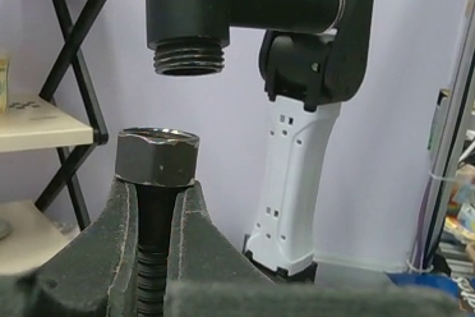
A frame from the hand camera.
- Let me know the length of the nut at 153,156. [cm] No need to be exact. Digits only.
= 2
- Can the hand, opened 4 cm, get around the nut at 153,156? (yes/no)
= yes
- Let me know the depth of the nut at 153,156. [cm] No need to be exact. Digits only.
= 13
